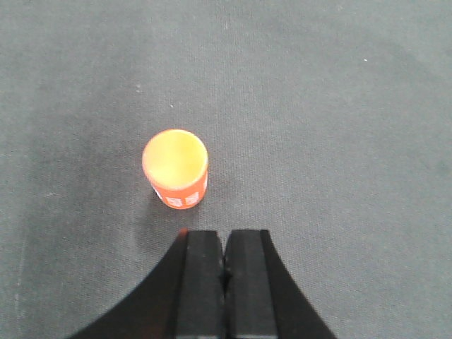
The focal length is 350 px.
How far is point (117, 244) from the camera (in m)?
0.299
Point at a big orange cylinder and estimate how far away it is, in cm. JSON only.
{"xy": [174, 155], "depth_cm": 24.4}
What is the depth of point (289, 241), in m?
0.305
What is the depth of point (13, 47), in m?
0.357
